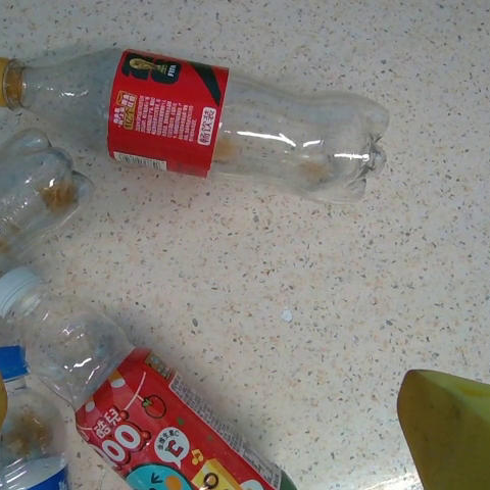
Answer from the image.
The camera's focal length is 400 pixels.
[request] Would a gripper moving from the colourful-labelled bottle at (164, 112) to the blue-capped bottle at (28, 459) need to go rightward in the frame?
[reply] no
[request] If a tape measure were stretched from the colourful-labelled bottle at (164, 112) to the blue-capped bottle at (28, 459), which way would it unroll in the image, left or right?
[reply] left
